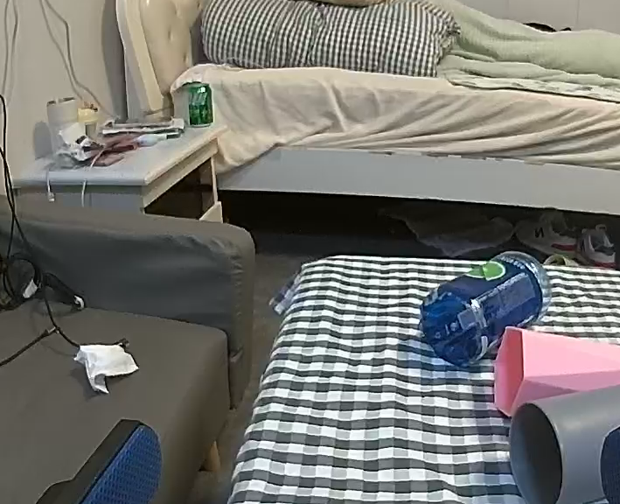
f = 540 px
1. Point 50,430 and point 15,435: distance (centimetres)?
5.3 cm
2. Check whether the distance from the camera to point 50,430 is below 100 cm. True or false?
True
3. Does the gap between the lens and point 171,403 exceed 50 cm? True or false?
True
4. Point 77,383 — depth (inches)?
27.8 in
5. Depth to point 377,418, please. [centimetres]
36.4 cm
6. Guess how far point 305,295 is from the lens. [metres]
0.524 m
